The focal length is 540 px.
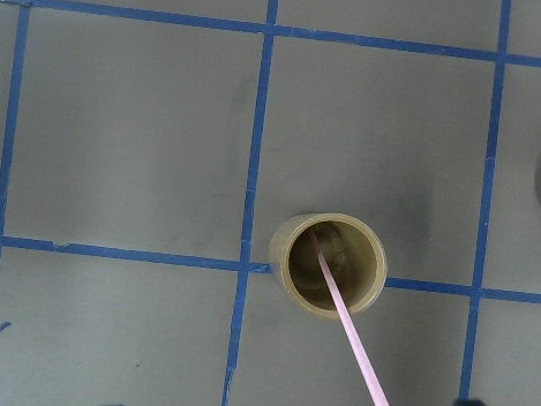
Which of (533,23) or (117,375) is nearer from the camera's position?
(117,375)

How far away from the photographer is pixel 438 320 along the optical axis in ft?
1.789

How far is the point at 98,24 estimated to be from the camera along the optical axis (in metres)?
0.526

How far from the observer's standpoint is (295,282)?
52.3 centimetres

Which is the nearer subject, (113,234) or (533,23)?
(113,234)

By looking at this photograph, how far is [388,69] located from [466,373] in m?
0.316

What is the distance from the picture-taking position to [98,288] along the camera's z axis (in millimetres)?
521

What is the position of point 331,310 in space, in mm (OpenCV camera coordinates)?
(47, 83, 414)

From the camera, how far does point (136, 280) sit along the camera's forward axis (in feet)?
1.720

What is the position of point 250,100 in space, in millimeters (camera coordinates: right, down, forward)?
(-20, -101, 536)

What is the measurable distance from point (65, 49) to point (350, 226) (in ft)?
1.078

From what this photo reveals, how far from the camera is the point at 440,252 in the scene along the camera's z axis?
0.547 metres

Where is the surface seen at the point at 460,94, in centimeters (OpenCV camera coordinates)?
(19.0, -10.9, 55.1)

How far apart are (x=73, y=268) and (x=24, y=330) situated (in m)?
0.078

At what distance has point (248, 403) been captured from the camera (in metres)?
0.530

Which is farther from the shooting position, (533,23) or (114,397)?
(533,23)

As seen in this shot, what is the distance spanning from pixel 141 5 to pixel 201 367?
0.363 metres

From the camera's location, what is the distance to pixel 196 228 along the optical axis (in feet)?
1.737

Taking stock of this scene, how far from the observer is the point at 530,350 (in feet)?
1.809

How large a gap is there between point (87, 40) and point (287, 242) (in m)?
0.294

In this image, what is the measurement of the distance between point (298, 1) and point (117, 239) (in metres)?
0.296
